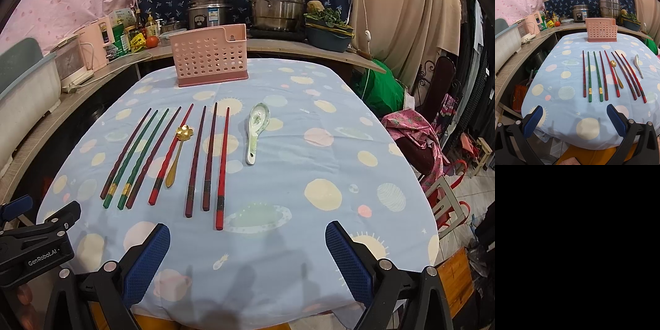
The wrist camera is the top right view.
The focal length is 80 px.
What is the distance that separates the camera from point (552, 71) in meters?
0.28

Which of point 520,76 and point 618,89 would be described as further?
point 520,76

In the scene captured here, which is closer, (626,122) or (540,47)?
(626,122)

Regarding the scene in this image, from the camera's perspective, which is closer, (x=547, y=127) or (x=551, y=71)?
(x=547, y=127)

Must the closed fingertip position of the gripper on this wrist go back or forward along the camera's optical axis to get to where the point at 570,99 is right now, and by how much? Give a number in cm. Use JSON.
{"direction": "forward", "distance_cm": 7.2}

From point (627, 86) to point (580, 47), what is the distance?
29.0cm

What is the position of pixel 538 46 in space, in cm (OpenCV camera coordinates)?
(-22.2, -20.6, 36.9)

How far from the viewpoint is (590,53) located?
32.8 cm

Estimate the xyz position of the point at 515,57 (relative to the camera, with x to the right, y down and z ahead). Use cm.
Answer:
(-34.1, -13.9, 31.0)

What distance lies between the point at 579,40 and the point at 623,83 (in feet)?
1.26

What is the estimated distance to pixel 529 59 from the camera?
0.55 metres

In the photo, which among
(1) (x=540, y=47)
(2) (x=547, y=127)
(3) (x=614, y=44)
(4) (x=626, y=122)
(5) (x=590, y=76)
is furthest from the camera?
(1) (x=540, y=47)

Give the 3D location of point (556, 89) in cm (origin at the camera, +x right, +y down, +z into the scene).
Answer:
(-6.4, 2.1, 22.9)

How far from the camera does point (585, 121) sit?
161 mm

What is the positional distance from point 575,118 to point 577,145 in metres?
0.07

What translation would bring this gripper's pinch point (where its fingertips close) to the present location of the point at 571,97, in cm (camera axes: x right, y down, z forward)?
(-1.1, 0.5, 7.6)

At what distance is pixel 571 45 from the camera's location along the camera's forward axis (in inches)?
15.93

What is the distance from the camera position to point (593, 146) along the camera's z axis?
0.13 m

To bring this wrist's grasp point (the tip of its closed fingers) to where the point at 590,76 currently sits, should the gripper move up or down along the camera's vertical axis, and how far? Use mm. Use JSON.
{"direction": "up", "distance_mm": 52}

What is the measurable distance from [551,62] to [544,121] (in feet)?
0.80

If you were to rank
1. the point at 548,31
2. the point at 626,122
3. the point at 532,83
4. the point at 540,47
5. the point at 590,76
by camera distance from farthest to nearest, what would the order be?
the point at 540,47, the point at 548,31, the point at 532,83, the point at 590,76, the point at 626,122

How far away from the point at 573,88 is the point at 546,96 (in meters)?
0.09

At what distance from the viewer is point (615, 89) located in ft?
0.66

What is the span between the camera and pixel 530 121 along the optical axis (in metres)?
0.07

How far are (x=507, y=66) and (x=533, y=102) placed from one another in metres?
0.25

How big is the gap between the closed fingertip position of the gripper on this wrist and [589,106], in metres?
0.07

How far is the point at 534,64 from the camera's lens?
57.4cm
